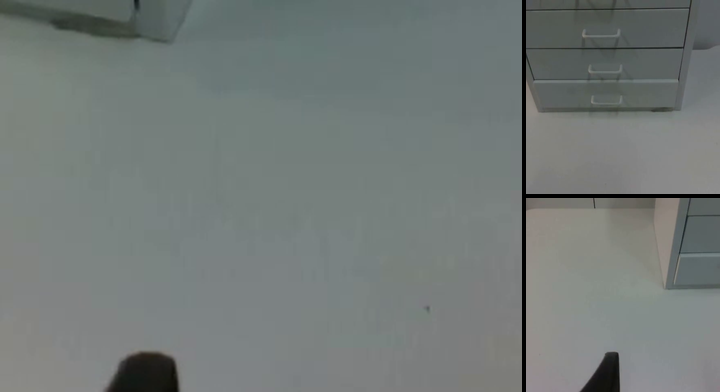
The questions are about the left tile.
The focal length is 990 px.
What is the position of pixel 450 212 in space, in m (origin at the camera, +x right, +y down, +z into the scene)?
(0.090, 0.008, 0.481)

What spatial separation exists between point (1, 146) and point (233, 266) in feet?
0.466

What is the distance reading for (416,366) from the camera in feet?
1.421

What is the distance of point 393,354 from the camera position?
436 millimetres

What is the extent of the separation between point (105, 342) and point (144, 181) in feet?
0.295

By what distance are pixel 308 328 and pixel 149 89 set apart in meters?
0.166

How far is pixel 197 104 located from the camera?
1.724ft

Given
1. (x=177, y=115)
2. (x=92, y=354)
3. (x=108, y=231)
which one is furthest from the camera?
(x=177, y=115)

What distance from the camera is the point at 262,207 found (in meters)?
0.484

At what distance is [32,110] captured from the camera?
52.5cm

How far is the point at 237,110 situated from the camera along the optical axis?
0.523m

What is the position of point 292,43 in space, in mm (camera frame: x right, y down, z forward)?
(17, -85, 552)

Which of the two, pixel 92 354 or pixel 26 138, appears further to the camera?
pixel 26 138

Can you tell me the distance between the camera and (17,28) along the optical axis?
22.15 inches

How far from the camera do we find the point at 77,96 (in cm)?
53.1

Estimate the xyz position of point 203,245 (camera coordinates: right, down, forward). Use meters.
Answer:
(-0.027, 0.023, 0.472)

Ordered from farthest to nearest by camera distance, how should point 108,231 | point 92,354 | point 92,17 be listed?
point 92,17 > point 108,231 > point 92,354

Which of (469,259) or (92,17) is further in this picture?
(92,17)

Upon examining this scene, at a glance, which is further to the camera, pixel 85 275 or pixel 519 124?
pixel 519 124

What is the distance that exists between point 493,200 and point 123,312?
184 mm

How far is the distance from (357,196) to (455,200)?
0.153ft

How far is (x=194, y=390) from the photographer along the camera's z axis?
427 mm

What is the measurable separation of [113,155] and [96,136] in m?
0.016
